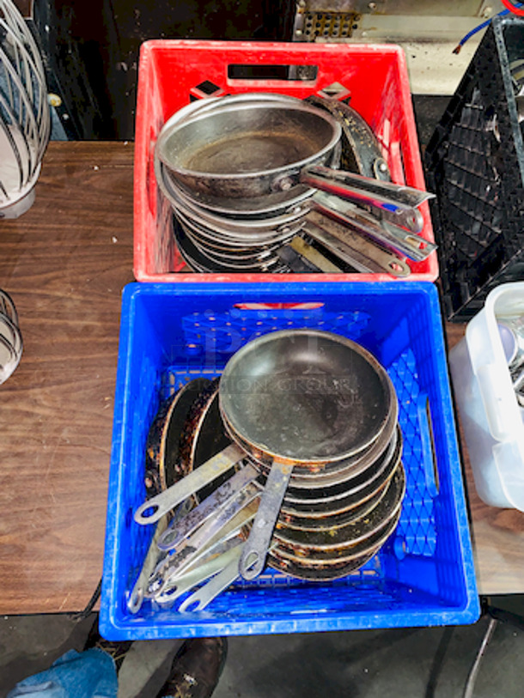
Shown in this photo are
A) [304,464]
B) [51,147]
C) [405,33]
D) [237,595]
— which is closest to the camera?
[304,464]

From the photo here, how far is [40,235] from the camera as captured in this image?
984 mm

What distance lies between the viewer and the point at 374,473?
698 millimetres

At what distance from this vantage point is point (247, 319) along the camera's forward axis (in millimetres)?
840

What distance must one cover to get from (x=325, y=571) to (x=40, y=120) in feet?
2.87

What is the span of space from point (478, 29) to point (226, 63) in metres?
0.69

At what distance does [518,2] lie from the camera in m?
1.04

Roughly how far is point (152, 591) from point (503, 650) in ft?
4.10

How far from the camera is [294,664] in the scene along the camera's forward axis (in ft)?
4.59

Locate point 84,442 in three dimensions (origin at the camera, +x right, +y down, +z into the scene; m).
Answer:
(-0.29, 0.15, 0.85)

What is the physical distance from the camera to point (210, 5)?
1.40 meters

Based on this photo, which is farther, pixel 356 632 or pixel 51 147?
pixel 356 632

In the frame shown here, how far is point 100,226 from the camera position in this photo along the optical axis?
996 mm

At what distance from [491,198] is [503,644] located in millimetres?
1268

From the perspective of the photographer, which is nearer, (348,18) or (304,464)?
(304,464)

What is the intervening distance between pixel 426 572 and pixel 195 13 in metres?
1.47

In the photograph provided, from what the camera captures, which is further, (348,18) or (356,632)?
(356,632)

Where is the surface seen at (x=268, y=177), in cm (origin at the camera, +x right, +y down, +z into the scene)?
(1, -23, 69)

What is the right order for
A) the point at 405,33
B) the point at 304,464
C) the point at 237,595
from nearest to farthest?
the point at 304,464
the point at 237,595
the point at 405,33

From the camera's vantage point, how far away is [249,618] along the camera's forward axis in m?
0.62

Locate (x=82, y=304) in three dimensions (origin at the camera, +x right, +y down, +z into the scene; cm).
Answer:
(-33, -8, 94)

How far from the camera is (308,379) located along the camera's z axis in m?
0.80

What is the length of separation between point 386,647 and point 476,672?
24 cm
